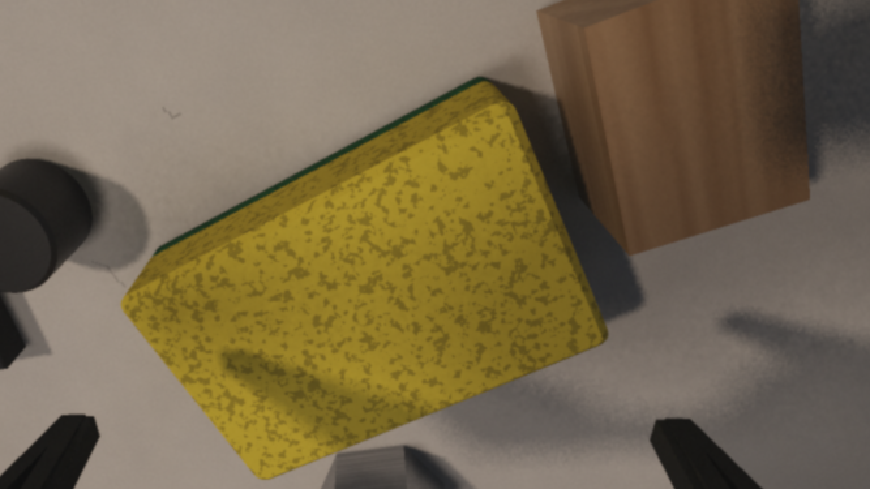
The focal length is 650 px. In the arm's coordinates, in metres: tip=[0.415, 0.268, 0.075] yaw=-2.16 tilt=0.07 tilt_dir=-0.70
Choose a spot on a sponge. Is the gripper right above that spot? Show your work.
Sponge: at (371, 286)
Where the gripper would land: (369, 330)
Error right in the picture ≈ 0.000 m
Error up in the picture ≈ 0.012 m
Picture right, in the arm's axes = (cos(yaw), sin(yaw)) = (cos(-2.16), sin(-2.16)) = (-0.556, -0.831)
Picture up, in the arm's axes = (-sin(yaw), cos(yaw)) = (0.831, -0.556)
Move = error right × picture right + error up × picture up = 0.000 × (-0.556, -0.831) + 0.012 × (0.831, -0.556) = (0.010, -0.007) m
Goal = tip + move = (0.415, 0.268) + (0.010, -0.007) = (0.425, 0.261) m
Length of the move = √(0.010² + (-0.007)²) = 0.012 m
Lined up (within 0.02 m)? 0.012 < 0.02, so yes
